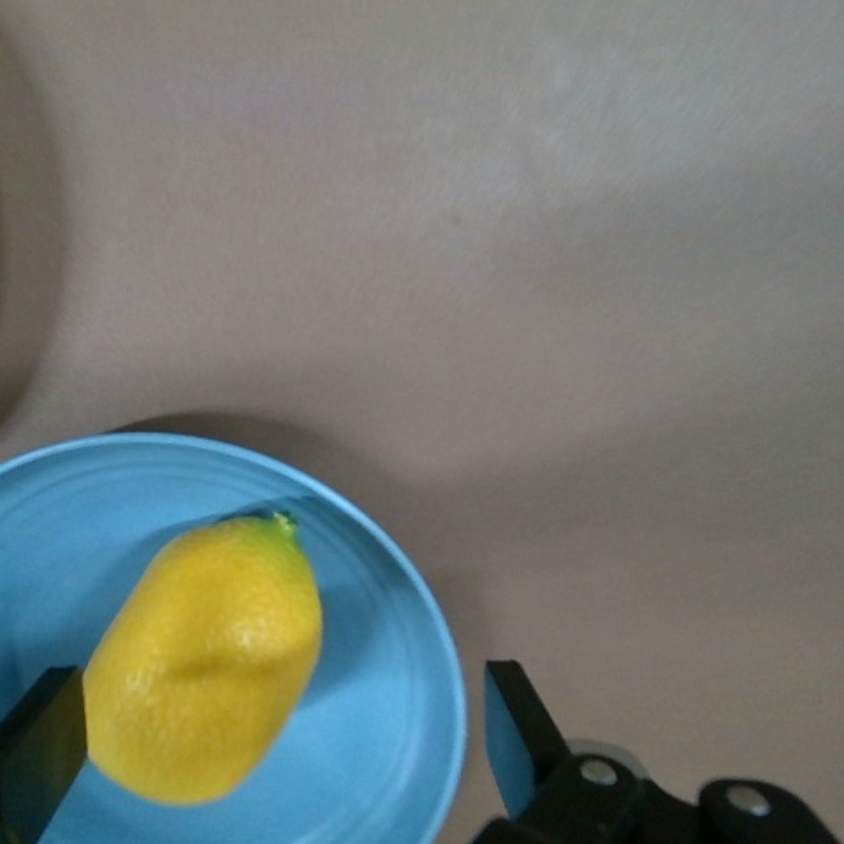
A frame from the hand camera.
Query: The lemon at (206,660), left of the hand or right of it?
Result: left
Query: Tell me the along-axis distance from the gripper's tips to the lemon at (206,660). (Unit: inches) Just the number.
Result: 0.5
